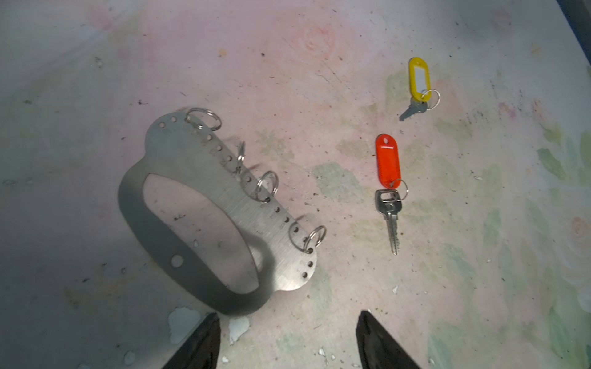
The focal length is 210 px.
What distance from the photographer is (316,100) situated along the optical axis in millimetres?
181

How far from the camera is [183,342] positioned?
0.426 ft

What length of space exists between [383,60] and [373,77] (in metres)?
0.03

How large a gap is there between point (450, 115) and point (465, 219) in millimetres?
103

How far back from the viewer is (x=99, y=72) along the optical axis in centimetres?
14.2

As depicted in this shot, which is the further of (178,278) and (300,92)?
(300,92)

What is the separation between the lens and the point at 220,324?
136mm

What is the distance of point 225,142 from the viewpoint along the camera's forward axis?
0.15 m

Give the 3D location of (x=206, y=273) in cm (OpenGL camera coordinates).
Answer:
(-5.4, -4.5, -13.9)

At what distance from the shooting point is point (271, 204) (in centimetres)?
15.7

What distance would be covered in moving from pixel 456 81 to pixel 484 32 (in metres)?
0.09

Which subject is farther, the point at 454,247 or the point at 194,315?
the point at 454,247

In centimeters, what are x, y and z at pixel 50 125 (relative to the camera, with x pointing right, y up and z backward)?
(-14.9, 4.5, -13.0)

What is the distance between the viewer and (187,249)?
138 mm

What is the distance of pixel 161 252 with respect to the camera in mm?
134

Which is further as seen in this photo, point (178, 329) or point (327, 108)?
point (327, 108)

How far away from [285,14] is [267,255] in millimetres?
199

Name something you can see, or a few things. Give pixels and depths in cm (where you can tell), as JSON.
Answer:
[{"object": "keyring", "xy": [263, 198]}, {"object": "red-tagged key", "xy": [387, 166], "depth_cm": 18.6}]
